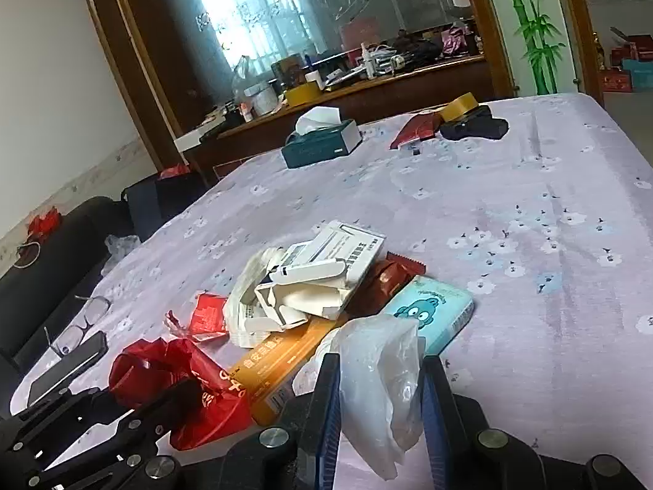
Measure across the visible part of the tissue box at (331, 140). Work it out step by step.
Actual size ≈ 16.7 cm
Edges: (282, 153), (360, 134)
Size in the image = √((360 − 282)² + (153 − 134)²) = 80 px
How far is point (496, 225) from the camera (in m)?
0.35
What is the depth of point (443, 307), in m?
0.25
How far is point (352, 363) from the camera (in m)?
0.12
